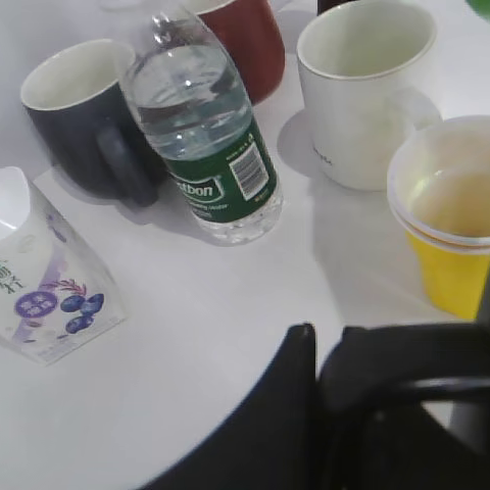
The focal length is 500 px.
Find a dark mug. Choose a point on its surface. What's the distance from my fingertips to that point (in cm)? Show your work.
Where the fingertips would meet: pixel (325, 359), depth ≈ 12.0 cm
Dark mug: pixel (86, 113), depth ≈ 31.3 cm
Forward = object depth - fingertip depth = 31.3 - 12.0 = 19.3 cm
Right of the fingertips ≈ -14.4 cm
Down from the fingertips ≈ -10.2 cm
Straight-line distance = √(forward² + right² + down²) = √(19.3² + (-14.4)² + (-10.2)²) = 26.2 cm
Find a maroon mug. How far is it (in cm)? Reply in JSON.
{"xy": [248, 42], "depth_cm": 38.8}
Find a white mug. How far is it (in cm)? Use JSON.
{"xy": [360, 88], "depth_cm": 27.3}
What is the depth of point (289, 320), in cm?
28.4
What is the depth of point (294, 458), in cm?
6.8
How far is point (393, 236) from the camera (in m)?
0.31
